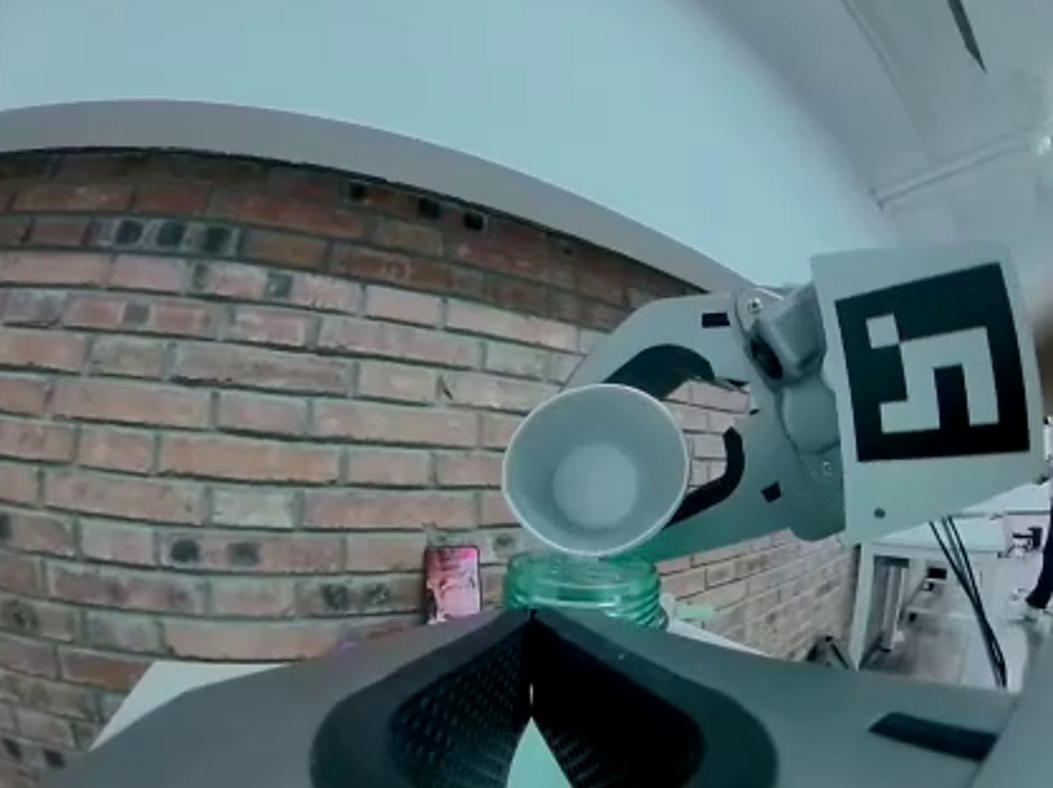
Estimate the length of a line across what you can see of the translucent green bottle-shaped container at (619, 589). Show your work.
True span ≈ 5.9 cm
Edge pixels: (509, 573), (659, 594)
Span in pixels = sqrt((659 - 509)^2 + (594 - 573)^2) = 151 px
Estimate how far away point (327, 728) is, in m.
0.048
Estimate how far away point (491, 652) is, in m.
0.083
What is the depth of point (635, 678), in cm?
6.8
